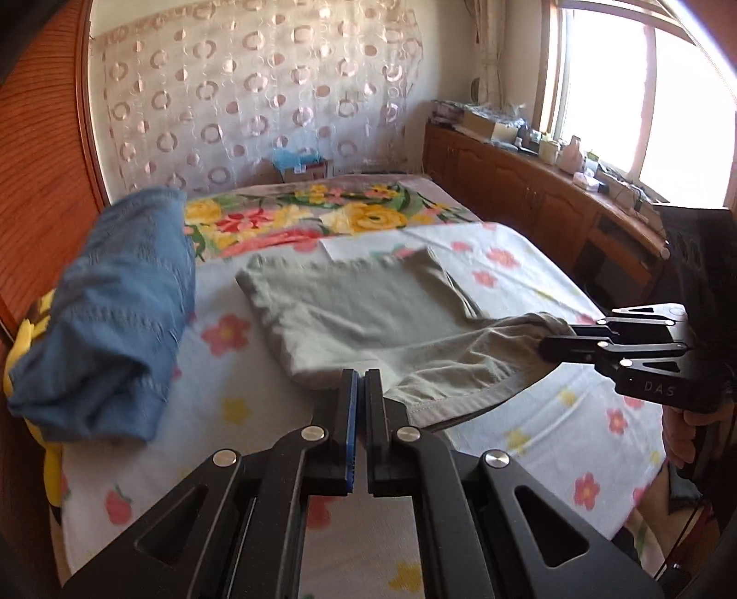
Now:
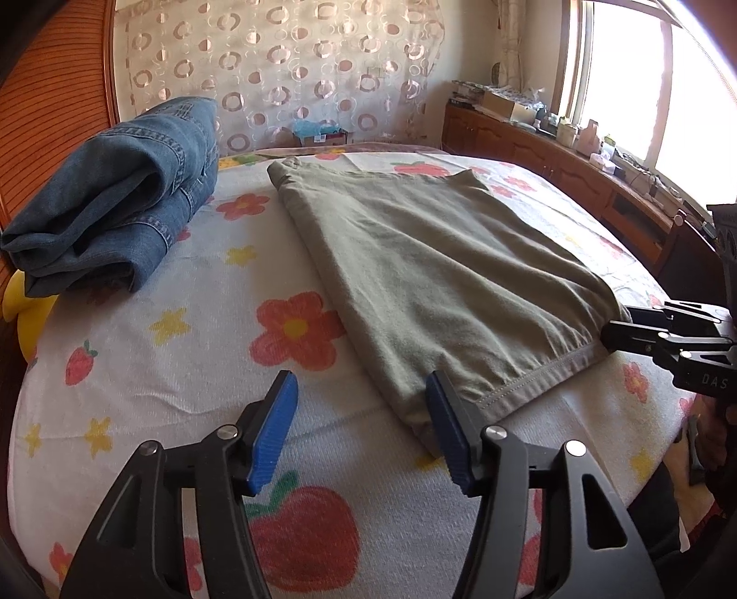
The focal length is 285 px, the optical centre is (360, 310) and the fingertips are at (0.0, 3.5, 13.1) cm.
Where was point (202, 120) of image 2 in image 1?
[170, 249]
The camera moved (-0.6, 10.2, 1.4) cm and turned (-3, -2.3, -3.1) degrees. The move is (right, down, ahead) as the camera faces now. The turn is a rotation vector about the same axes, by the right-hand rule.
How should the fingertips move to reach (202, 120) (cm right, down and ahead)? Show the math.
Same point in image 1: (170, 249)
Lens distortion: too large to triangulate
Depth ≈ 19.0 cm
Right of the camera ≈ -14.7 cm
Down from the camera ≈ -17.7 cm
Offset = (right, down, depth) − fingertips = (-14.7, -17.7, 19.0) − (0.0, 3.5, 13.1) = (-14.7, -21.2, 5.9) cm
Between the fingers? no
